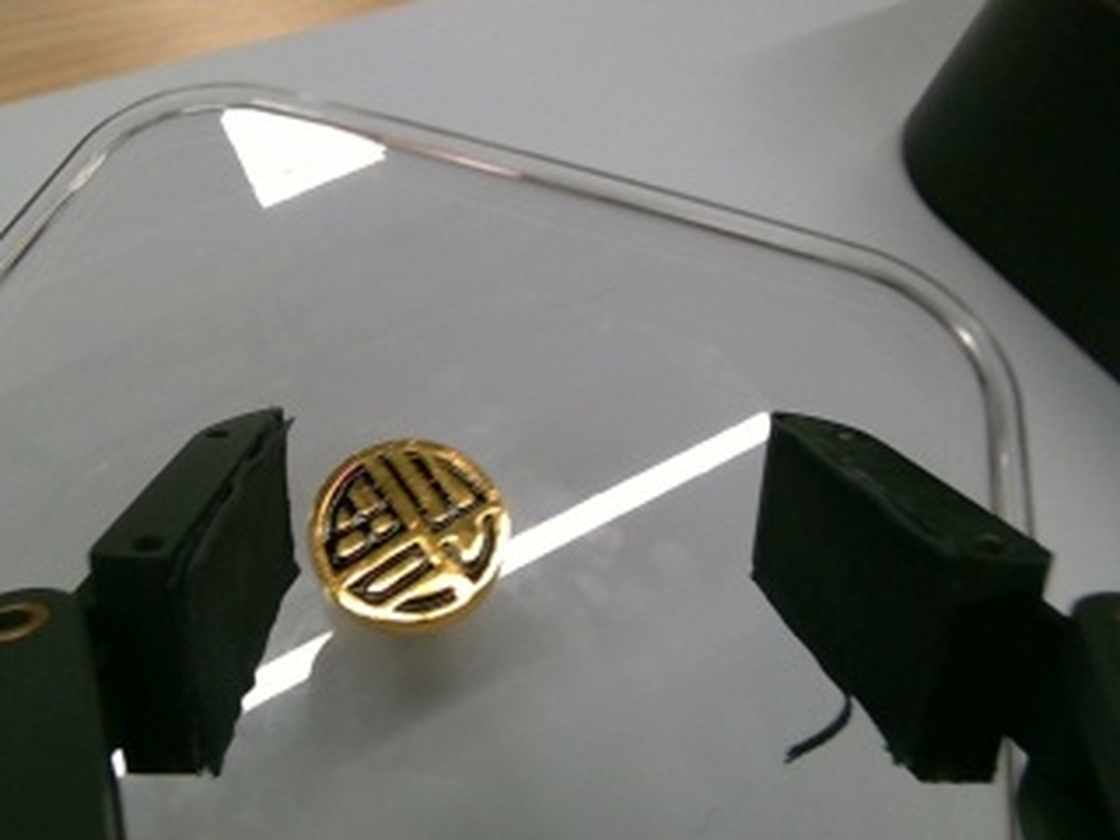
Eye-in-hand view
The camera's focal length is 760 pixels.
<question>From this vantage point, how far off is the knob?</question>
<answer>0.135 m</answer>
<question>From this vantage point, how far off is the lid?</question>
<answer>0.199 m</answer>
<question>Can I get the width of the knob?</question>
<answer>0.034 m</answer>
